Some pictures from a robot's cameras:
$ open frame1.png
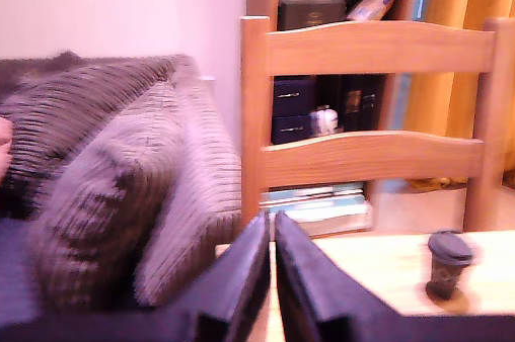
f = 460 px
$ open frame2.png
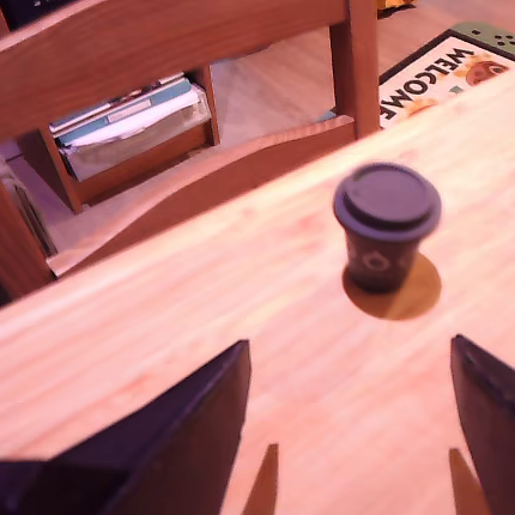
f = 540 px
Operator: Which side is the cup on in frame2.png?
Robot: Right
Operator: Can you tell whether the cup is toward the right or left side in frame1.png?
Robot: Right
